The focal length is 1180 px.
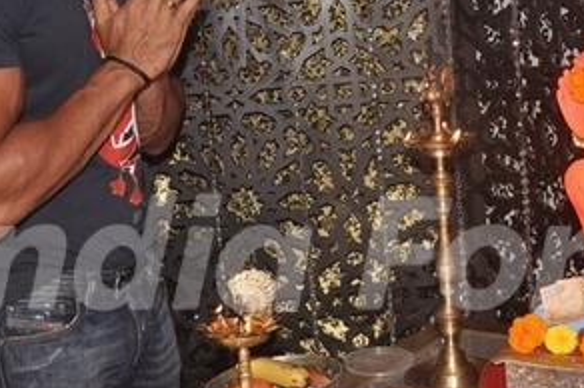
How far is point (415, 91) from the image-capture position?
11.5 ft

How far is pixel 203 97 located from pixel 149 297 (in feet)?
3.51

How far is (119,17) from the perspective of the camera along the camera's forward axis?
2.55 m

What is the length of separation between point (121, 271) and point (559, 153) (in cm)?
142

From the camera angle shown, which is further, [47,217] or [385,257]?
[385,257]

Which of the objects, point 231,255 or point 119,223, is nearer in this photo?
point 119,223

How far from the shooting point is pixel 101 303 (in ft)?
8.63

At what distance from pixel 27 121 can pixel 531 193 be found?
63.4 inches

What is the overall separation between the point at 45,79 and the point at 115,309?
1.71ft

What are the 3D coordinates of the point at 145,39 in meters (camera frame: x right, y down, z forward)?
(-0.31, -0.33, 2.51)

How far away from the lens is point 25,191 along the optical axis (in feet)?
8.04

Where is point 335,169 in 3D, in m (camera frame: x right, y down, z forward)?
(0.13, -0.08, 3.59)

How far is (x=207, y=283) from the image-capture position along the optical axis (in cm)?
375

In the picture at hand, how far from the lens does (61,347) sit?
2.58 metres

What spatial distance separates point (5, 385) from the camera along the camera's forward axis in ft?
8.50

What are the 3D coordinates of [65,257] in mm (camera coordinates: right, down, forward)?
(-479, 130, 2603)

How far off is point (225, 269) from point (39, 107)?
124 cm

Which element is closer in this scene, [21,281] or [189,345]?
[21,281]

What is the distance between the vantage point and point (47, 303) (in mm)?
2575

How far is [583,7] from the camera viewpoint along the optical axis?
10.8 feet

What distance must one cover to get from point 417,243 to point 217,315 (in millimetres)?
1179
